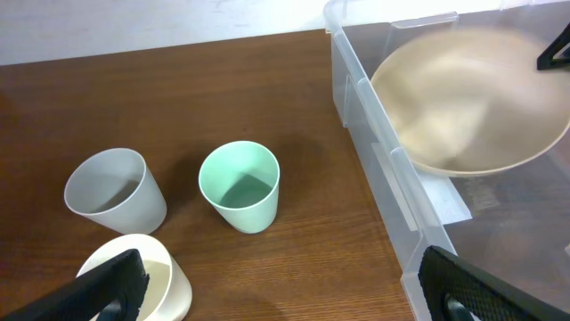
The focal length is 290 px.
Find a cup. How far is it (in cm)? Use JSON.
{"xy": [111, 193], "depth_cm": 32.7}
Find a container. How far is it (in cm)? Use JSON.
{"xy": [511, 237], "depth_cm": 30.2}
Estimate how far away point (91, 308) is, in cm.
7.0
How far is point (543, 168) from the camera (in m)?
0.35
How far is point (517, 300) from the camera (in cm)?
6.1
